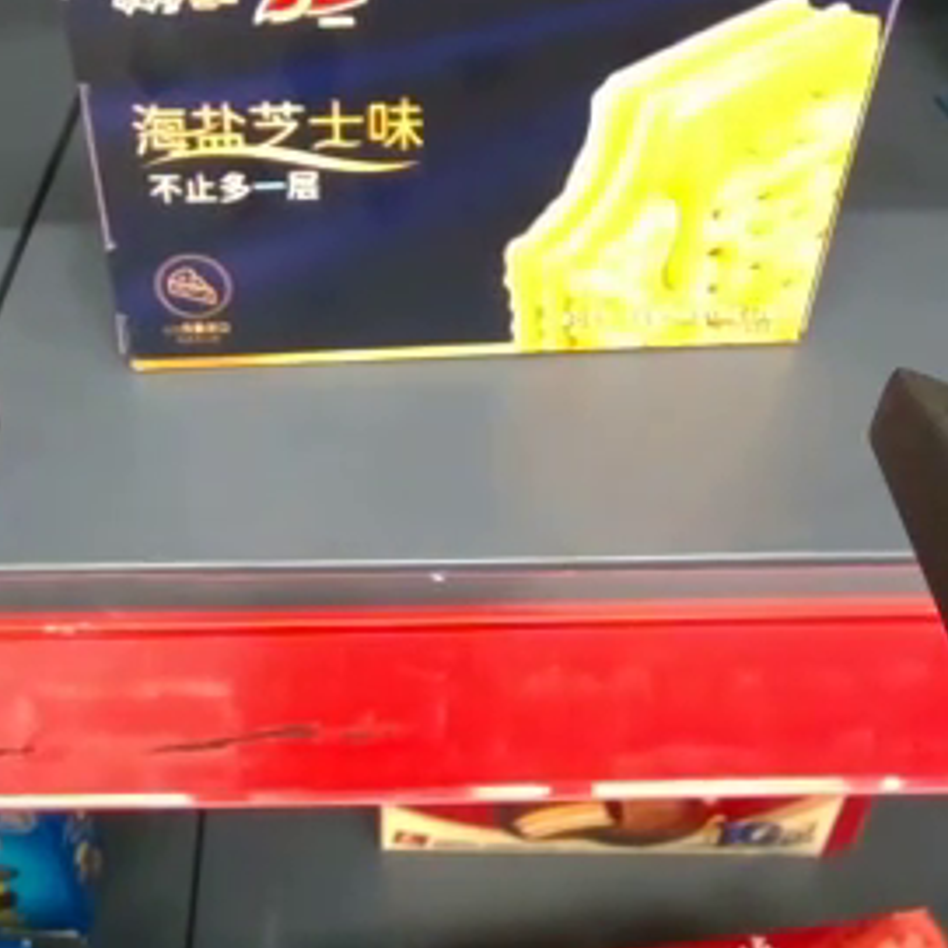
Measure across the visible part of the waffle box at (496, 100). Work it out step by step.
True size ≈ 16.8 cm
Edge pixels: (80, 114), (870, 89)
Size in pixels = √((870 − 80)² + (114 − 89)²) = 790 px
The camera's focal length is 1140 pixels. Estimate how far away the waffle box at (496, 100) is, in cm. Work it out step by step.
Depth = focal length × true size / size in pixels = 1140 × 16.8 / 790 = 24.2 cm
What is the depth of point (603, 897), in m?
0.609
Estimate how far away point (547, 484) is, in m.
0.245
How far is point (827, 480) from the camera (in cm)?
24.4
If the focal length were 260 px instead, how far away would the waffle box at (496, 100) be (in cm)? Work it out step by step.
Depth = focal length × true size / size in pixels = 260 × 16.8 / 790 = 5.5 cm
